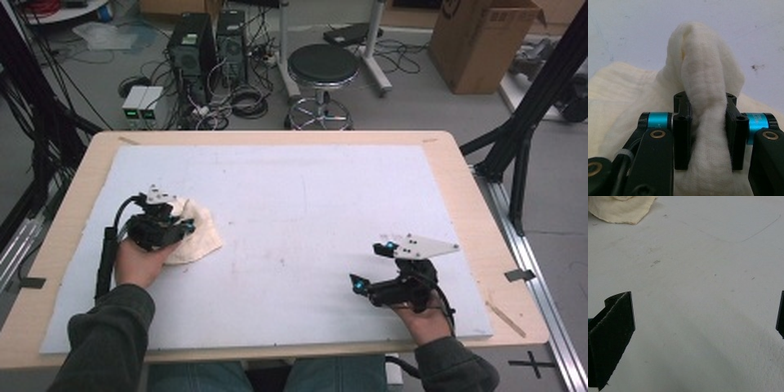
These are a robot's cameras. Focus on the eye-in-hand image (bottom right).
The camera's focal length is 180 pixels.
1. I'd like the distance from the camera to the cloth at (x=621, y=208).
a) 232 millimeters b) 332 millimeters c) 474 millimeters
b)
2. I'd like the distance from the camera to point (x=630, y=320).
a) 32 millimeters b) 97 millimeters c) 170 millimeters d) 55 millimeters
b)
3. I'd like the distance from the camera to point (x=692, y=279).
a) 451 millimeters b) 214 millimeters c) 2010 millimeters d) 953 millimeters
b)
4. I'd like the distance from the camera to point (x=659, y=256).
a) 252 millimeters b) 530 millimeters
a)
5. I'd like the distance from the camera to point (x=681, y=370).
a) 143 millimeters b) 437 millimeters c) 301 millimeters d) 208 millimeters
a)
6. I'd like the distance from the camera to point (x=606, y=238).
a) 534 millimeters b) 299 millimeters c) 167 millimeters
b)
